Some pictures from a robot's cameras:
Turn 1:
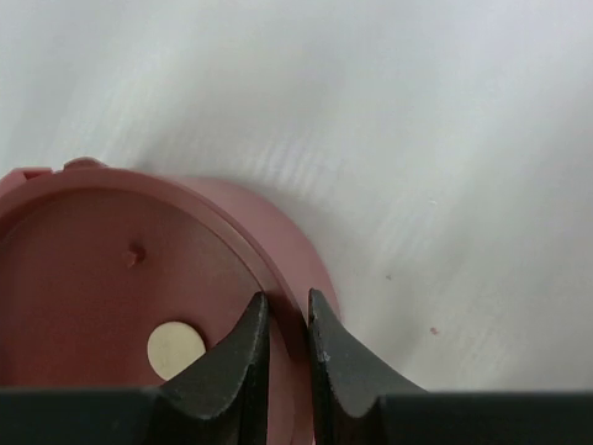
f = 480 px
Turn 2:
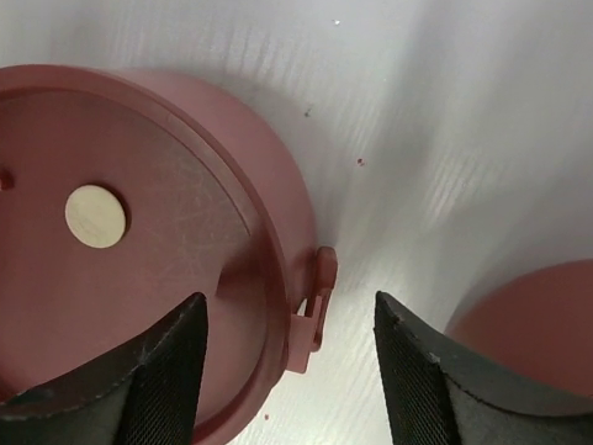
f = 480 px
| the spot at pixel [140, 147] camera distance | 0.145 m |
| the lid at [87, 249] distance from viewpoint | 0.160 m |
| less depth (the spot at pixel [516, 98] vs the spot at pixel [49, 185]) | the spot at pixel [49, 185] |
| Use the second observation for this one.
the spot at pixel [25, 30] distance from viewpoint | 0.205 m |
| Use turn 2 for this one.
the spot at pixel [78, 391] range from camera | 0.076 m |
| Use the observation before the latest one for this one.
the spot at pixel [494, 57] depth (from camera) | 0.189 m |
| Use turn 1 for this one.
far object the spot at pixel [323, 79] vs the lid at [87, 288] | the spot at pixel [323, 79] |
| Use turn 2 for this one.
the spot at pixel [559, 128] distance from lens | 0.181 m |
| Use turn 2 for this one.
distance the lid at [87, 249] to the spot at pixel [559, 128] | 0.175 m |
